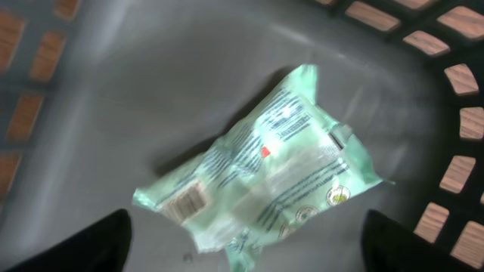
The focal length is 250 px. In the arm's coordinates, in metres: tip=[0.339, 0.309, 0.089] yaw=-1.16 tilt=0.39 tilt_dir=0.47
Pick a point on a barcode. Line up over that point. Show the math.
Barcode: at (187, 204)
Where the gripper would land: (242, 196)
Gap right in the image ≈ -0.030 m
Gap up in the image ≈ -0.007 m
Image right, in the arm's axes = (cos(yaw), sin(yaw)) = (cos(-1.16), sin(-1.16)) = (0.399, -0.917)
Image up, in the arm's axes = (-sin(yaw), cos(yaw)) = (0.917, 0.399)
Move = gap right × image right + gap up × image up = -0.030 × (0.399, -0.917) + (-0.007) × (0.917, 0.399) = (-0.018, 0.025) m
Goal = tip + move = (0.339, 0.309) + (-0.018, 0.025) = (0.321, 0.334) m
Length of the move = √((-0.018)² + 0.025²) = 0.031 m
Lined up before the move (within 0.02 m)? 0.031 ≥ 0.02, so no
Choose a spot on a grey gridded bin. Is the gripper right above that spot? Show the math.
Grey gridded bin: at (169, 60)
Where the gripper would land: (242, 196)
Gap right in the image ≈ -0.050 m
Gap up in the image ≈ 0.078 m
Image right, in the arm's axes = (cos(yaw), sin(yaw)) = (cos(-1.16), sin(-1.16)) = (0.399, -0.917)
Image up, in the arm's axes = (-sin(yaw), cos(yaw)) = (0.917, 0.399)
Move = gap right × image right + gap up × image up = -0.050 × (0.399, -0.917) + 0.078 × (0.917, 0.399) = (0.052, 0.077) m
Goal = tip + move = (0.339, 0.309) + (0.052, 0.077) = (0.391, 0.386) m
Length of the move = √(0.052² + 0.077²) = 0.093 m
Lined up (within 0.02 m)? 0.093 ≥ 0.02, so no
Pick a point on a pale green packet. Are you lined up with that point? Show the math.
Pale green packet: at (286, 166)
Where the gripper would land: (242, 196)
Gap right in the image ≈ 0.022 m
Gap up in the image ≈ 0.016 m
Image right, in the arm's axes = (cos(yaw), sin(yaw)) = (cos(-1.16), sin(-1.16)) = (0.399, -0.917)
Image up, in the arm's axes = (-sin(yaw), cos(yaw)) = (0.917, 0.399)
Move = gap right × image right + gap up × image up = 0.022 × (0.399, -0.917) + 0.016 × (0.917, 0.399) = (0.023, -0.014) m
Goal = tip + move = (0.339, 0.309) + (0.023, -0.014) = (0.362, 0.295) m
Length of the move = √(0.023² + (-0.014)²) = 0.027 m
Lined up (within 0.02 m)? 0.027 ≥ 0.02, so no
